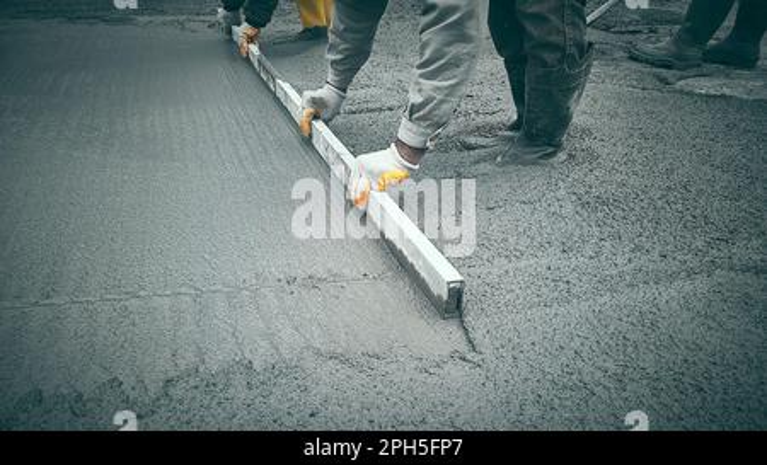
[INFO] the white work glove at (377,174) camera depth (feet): 6
